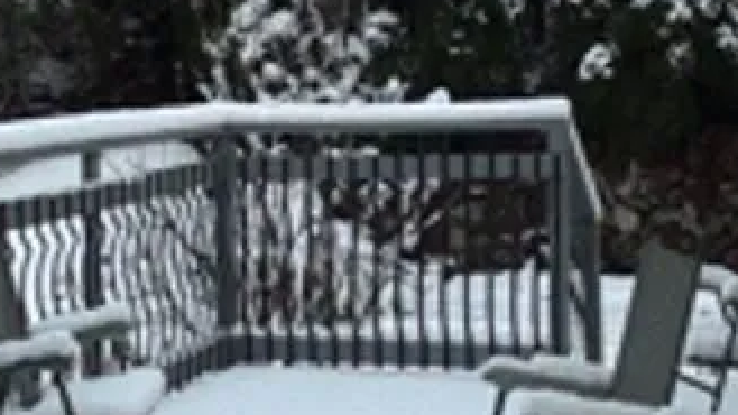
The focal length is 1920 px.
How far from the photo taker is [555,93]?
13061 millimetres

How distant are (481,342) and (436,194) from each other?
3.61 metres

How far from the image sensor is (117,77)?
14519 mm

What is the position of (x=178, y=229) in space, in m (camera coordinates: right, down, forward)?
(-0.67, 0.08, 6.76)

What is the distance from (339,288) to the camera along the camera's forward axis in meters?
7.73

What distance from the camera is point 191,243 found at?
689 centimetres

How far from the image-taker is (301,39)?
1224 cm

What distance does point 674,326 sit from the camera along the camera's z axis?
4156 millimetres

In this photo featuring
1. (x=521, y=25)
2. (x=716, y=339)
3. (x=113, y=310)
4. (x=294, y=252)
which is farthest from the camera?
(x=521, y=25)

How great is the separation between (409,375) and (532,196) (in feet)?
15.1

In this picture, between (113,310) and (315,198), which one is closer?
(113,310)

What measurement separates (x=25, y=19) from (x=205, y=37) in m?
1.59

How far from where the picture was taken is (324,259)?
752 centimetres

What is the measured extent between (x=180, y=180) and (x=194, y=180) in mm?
133

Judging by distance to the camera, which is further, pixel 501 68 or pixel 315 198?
pixel 501 68

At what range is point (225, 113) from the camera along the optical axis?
6750 millimetres

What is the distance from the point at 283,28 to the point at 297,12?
11.1 inches

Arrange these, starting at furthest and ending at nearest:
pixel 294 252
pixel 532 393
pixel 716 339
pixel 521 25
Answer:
1. pixel 521 25
2. pixel 294 252
3. pixel 716 339
4. pixel 532 393

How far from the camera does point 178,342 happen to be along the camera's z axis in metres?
6.70

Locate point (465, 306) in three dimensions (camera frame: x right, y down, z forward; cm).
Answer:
(35, 36, 705)

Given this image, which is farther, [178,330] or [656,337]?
[178,330]

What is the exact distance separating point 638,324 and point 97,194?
2.14m

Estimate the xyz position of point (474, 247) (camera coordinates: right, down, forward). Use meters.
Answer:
(0.50, 0.19, 9.13)
